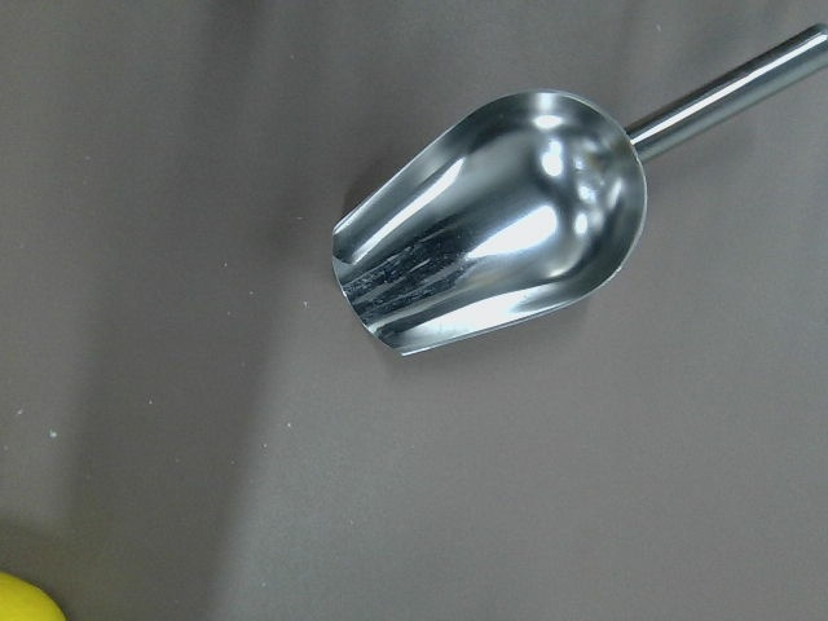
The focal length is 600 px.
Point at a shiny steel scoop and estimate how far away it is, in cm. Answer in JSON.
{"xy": [498, 220], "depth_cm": 28.0}
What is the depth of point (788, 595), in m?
0.327
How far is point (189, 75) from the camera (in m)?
0.288
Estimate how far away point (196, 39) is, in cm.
28.7
